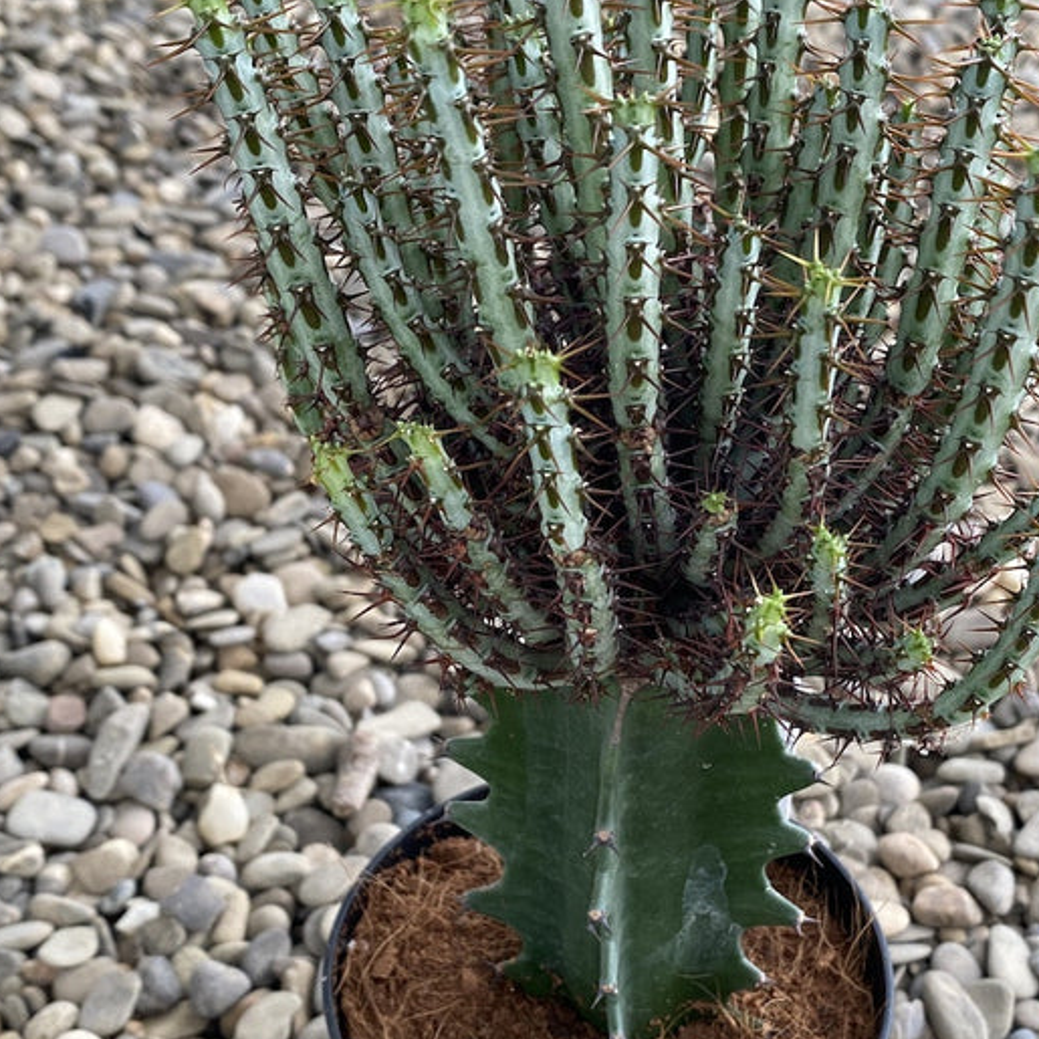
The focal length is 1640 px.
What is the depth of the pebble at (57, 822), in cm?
48.1
